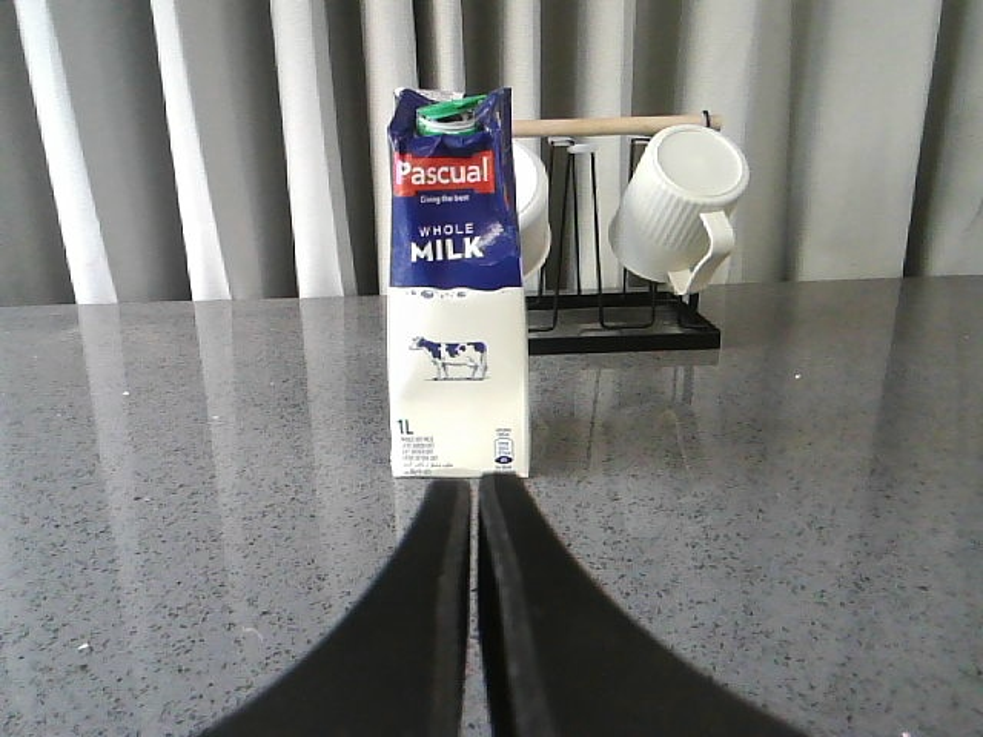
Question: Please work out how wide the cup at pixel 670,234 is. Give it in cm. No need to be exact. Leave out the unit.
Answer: 8

